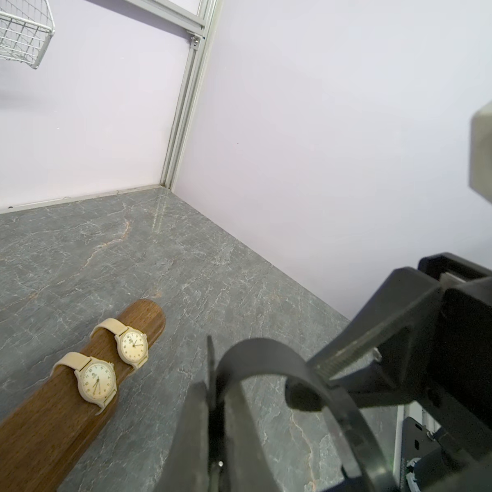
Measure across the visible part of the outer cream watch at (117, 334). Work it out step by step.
Real size ≈ 5.9 cm
Edges: (101, 322), (147, 358)
Size in pixels = √((147 − 101)² + (358 − 322)²) = 58 px
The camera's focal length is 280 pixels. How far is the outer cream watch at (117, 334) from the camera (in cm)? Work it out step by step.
Depth = focal length × real size ÷ size in pixels = 280 × 5.9 ÷ 58 = 28.5 cm
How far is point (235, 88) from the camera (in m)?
0.703
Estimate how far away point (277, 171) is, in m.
0.678
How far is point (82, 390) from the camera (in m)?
0.230
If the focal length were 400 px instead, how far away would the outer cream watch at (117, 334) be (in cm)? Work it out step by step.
Depth = focal length × real size ÷ size in pixels = 400 × 5.9 ÷ 58 = 40.7 cm
